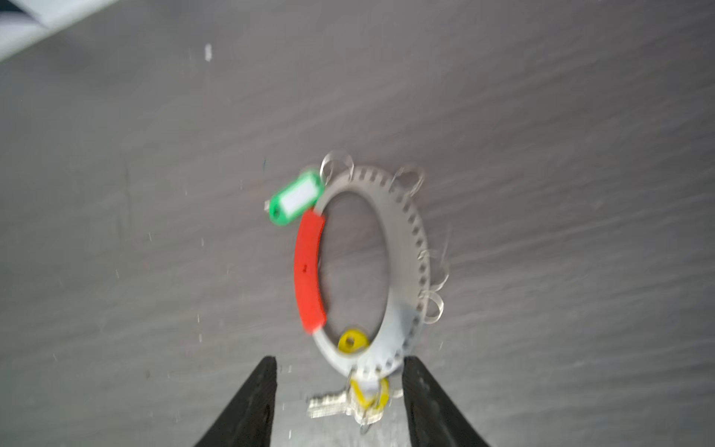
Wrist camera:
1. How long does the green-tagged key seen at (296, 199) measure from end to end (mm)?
50 millimeters
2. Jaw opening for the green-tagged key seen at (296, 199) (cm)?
2.4 centimeters
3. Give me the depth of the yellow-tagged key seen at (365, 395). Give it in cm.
16.9 centimeters
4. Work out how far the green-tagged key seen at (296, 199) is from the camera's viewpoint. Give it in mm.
195 millimeters
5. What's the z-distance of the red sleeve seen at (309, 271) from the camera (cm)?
18.0 centimeters
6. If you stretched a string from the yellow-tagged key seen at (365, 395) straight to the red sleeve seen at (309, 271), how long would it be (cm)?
8.7 centimeters
